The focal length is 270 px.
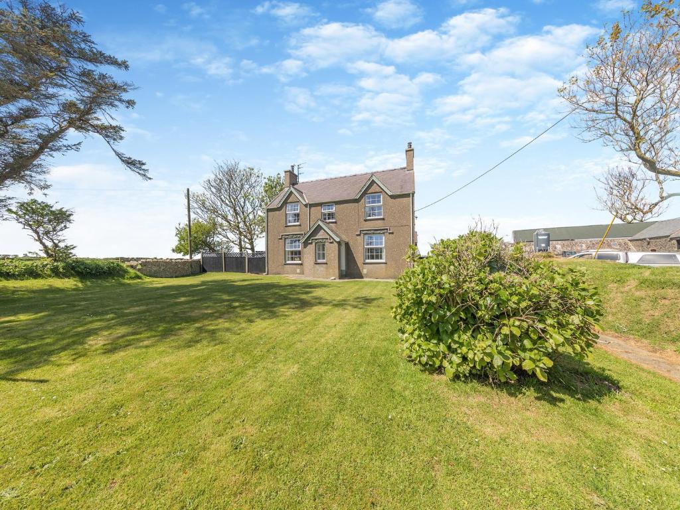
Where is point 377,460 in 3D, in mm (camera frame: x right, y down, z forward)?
(436, 2391, 3092)

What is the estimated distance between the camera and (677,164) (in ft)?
43.7

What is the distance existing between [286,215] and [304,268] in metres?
6.17

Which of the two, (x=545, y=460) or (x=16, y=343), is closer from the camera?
(x=545, y=460)

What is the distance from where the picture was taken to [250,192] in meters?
38.3

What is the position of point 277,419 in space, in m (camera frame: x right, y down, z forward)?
(-0.89, 2.33, 3.77)

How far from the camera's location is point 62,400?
4.13 meters

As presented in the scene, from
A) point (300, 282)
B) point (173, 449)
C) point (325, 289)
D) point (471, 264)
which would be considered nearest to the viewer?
point (173, 449)

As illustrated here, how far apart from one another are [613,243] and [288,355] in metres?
58.6

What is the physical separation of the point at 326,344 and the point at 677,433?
18.7 ft

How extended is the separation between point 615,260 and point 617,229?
50.5 m

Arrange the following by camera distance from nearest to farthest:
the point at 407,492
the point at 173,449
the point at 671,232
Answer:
the point at 407,492
the point at 173,449
the point at 671,232

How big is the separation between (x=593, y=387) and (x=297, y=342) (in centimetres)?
576

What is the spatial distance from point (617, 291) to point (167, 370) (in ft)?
49.3

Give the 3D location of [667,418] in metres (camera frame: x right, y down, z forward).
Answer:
(4.71, 2.35, 3.83)

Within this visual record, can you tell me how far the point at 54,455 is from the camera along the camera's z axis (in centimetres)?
311

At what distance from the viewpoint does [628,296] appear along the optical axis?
9.84 metres

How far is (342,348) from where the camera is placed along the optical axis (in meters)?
6.32

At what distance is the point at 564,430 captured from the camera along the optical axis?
3525 mm

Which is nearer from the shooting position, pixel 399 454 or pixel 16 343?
pixel 399 454

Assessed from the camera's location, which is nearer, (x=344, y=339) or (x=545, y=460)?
(x=545, y=460)

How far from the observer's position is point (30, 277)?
57.4ft

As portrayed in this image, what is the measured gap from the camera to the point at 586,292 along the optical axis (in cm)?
423
